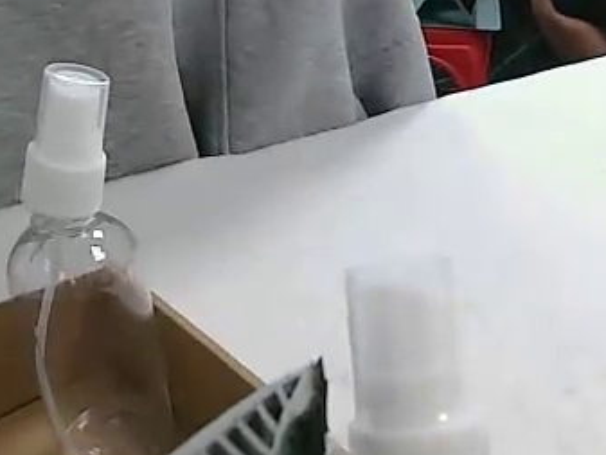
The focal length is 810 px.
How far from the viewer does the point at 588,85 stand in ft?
2.000

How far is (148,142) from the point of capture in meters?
0.478

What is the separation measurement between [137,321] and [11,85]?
19.3cm

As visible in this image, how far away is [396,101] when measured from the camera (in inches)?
22.32

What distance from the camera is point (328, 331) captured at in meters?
0.365

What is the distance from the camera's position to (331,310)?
379mm

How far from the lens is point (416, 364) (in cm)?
10.9

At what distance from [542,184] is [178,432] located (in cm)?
26.6

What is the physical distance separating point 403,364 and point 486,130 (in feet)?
1.496

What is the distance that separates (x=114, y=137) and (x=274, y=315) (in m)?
0.156

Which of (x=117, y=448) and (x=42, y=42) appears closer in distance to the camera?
(x=117, y=448)

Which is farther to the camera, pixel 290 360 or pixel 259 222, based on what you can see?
pixel 259 222

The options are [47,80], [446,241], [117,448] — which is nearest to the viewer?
[47,80]

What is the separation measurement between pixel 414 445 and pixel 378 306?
0.019 m

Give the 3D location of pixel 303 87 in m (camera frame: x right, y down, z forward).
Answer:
(0.000, -0.089, 0.520)

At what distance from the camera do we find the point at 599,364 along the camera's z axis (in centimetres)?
33.5

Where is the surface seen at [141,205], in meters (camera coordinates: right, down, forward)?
(-0.091, -0.012, 0.472)

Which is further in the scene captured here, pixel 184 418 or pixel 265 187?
pixel 265 187

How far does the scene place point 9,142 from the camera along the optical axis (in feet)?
1.454

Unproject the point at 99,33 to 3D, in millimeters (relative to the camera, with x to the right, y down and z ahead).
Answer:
(-104, -101, 438)

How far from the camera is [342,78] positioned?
1.766 feet

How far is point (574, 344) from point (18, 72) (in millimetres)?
303

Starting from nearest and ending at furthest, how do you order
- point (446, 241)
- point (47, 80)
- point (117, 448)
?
point (47, 80) → point (117, 448) → point (446, 241)
